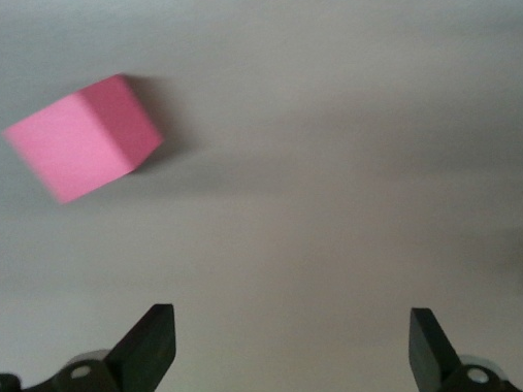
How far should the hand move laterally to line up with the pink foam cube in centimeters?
left 13.3
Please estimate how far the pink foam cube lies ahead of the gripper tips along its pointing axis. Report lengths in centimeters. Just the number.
9.6
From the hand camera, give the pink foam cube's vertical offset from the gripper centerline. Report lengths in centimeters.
up 8.2
